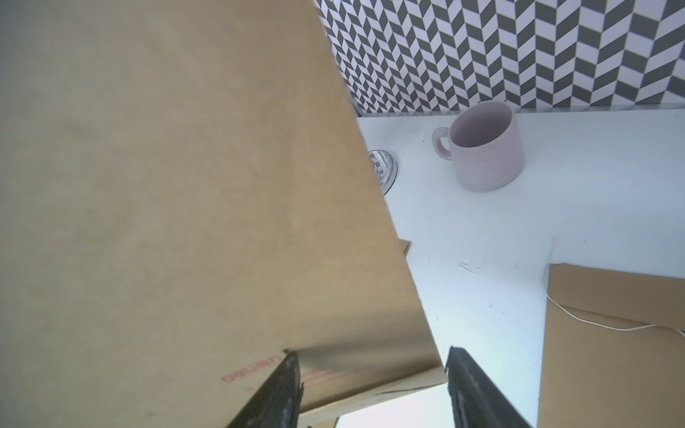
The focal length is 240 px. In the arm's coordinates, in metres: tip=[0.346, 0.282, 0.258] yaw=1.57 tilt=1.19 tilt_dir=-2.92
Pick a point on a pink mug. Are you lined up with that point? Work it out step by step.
Pink mug: pixel (486, 147)
Spot straight below the gripper: (369, 360)
Error right in the image ≈ 0.105 m
Error up in the image ≈ 0.261 m
Image right, in the arm's axes = (cos(yaw), sin(yaw)) = (cos(1.57), sin(1.57)) = (0.001, 1.000)
Image up, in the arm's axes = (-sin(yaw), cos(yaw)) = (-1.000, 0.001)
Move = error right * image right + error up * image up = 0.105 * (0.001, 1.000) + 0.261 * (-1.000, 0.001) = (-0.261, 0.105) m
Goal = tip + move = (0.346, 0.282) + (-0.261, 0.105) = (0.085, 0.387) m
Distance to move = sqrt((-0.261)^2 + 0.105^2) = 0.281 m
Lined up (within 0.02 m)? 0.281 >= 0.02, so no
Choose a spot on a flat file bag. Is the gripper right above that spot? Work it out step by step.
Flat file bag: pixel (611, 351)
Spot straight below the gripper: (369, 360)
Error right in the image ≈ 0.138 m
Error up in the image ≈ 0.034 m
Image right, in the arm's axes = (cos(yaw), sin(yaw)) = (cos(1.57), sin(1.57)) = (0.001, 1.000)
Image up, in the arm's axes = (-sin(yaw), cos(yaw)) = (-1.000, 0.001)
Move = error right * image right + error up * image up = 0.138 * (0.001, 1.000) + 0.034 * (-1.000, 0.001) = (-0.034, 0.138) m
Goal = tip + move = (0.346, 0.282) + (-0.034, 0.138) = (0.312, 0.420) m
Distance to move = sqrt((-0.034)^2 + 0.138^2) = 0.142 m
Lined up (within 0.02 m)? 0.142 >= 0.02, so no
